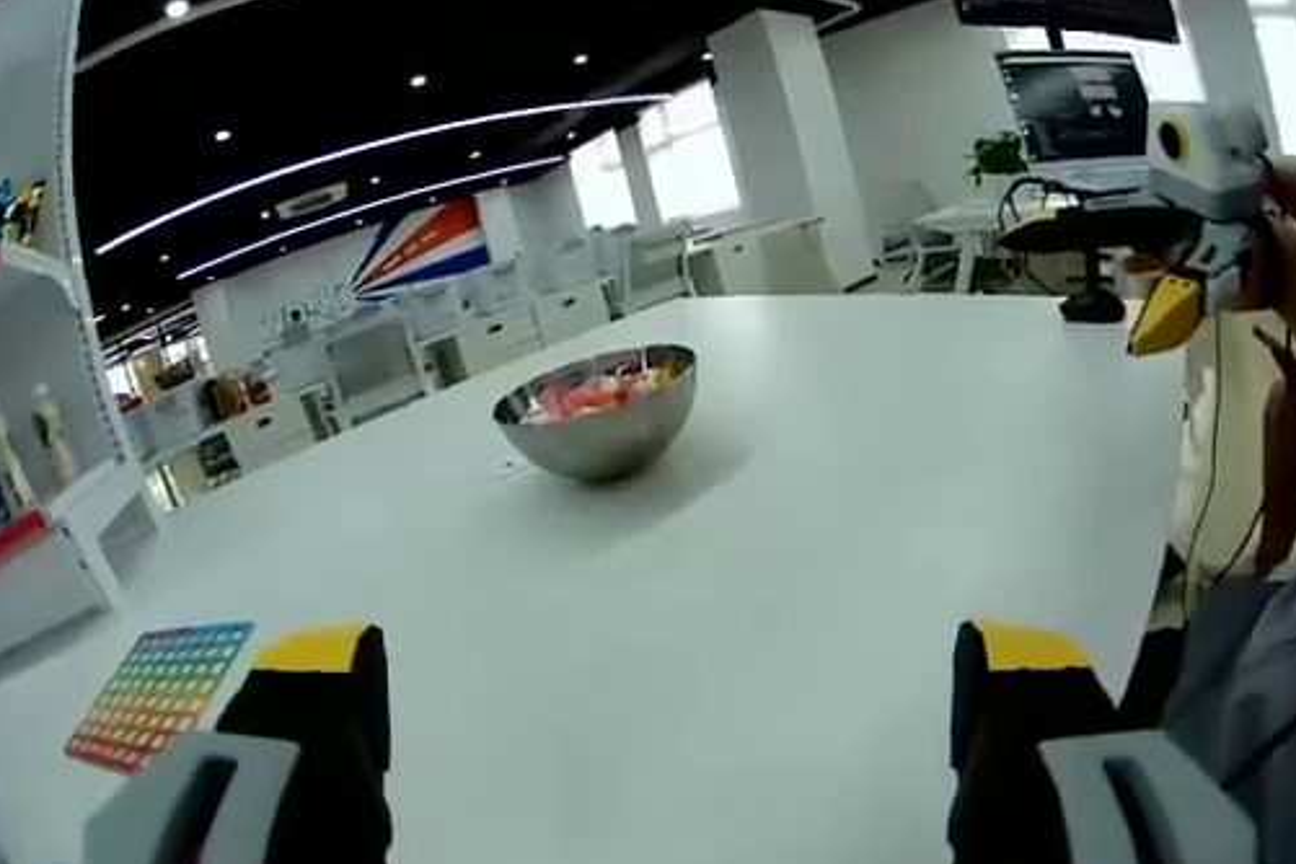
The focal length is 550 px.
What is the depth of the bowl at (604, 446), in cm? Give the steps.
Physical size ≈ 16.6 cm
Edges: (513, 446), (693, 391)
Size in the image = √((693 - 513)² + (446 - 391)²) = 188 px
Distance = focal length · physical size / size in the image = 550 · 16.6 / 188 = 48.6 cm
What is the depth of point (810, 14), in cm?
436.6
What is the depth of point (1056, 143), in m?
0.729
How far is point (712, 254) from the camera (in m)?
3.105
